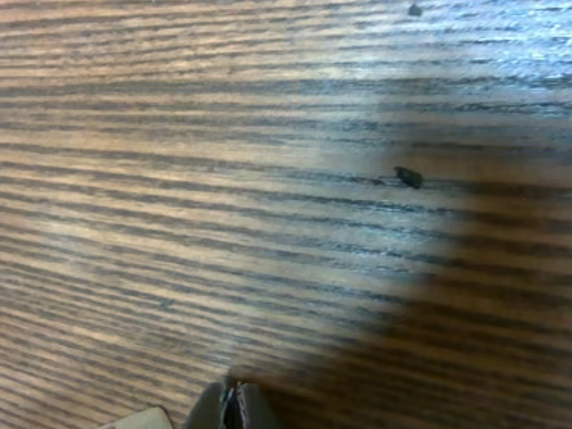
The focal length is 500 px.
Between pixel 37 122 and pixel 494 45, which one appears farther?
pixel 37 122

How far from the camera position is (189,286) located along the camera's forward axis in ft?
0.324

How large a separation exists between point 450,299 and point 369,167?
0.084 ft

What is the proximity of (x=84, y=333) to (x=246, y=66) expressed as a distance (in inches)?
2.73

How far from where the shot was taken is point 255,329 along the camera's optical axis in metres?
0.095

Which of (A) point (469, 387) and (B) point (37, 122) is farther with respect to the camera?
(B) point (37, 122)

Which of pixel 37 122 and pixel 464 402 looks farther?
pixel 37 122

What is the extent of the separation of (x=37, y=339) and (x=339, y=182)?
83 mm

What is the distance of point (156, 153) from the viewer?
0.099 m

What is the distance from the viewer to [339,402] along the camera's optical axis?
0.091m

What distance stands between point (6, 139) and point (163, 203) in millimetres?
46

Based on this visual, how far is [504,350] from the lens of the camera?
0.082m

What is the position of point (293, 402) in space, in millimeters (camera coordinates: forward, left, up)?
(94, -1, -36)

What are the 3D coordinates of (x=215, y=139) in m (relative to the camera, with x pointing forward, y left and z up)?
(0.095, 0.014, 0.014)

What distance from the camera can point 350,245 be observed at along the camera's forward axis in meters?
0.088

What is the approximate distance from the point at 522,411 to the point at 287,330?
40 mm

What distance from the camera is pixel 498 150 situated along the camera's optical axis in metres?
0.080

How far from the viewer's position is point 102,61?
101 millimetres

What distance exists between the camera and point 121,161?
102mm

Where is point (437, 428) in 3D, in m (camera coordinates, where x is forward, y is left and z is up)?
(0.086, -0.025, -0.036)
